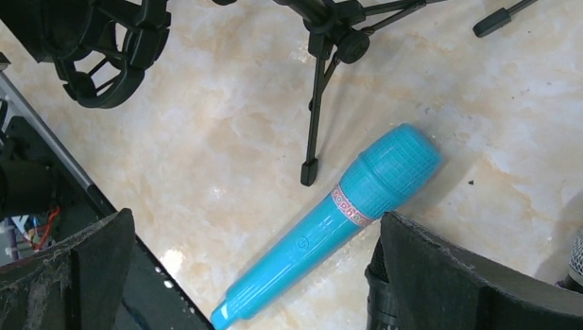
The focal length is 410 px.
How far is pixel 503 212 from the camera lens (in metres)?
0.279

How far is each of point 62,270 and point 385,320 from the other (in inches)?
8.85

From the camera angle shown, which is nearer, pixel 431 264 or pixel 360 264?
pixel 431 264

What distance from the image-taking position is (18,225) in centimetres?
48.5

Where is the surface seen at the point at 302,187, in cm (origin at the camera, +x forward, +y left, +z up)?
(33.7, -0.9, -1.9)

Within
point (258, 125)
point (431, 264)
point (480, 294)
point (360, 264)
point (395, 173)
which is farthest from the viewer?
point (258, 125)

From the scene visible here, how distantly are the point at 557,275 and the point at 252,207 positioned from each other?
0.734ft

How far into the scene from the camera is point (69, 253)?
9.7 cm

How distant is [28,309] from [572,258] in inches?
10.66

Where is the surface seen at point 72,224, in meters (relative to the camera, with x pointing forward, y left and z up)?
(0.440, 0.244, -0.066)

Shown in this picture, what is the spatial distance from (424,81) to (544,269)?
14.6 cm

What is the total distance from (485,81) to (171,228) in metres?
0.297

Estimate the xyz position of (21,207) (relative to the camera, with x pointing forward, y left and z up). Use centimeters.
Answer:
(41.1, 28.4, -4.5)

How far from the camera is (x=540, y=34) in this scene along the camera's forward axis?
0.268 metres

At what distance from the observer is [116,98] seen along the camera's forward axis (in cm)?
18.6

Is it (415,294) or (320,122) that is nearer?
(415,294)

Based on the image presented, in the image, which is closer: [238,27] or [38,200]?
[238,27]

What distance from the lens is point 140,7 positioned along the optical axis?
172 mm

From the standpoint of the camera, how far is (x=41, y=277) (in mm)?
84

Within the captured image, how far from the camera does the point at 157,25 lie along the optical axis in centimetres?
17.1

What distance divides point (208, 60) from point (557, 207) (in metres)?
0.294

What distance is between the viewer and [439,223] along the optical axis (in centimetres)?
29.5

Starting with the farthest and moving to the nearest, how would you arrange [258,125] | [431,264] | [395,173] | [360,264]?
1. [258,125]
2. [360,264]
3. [395,173]
4. [431,264]
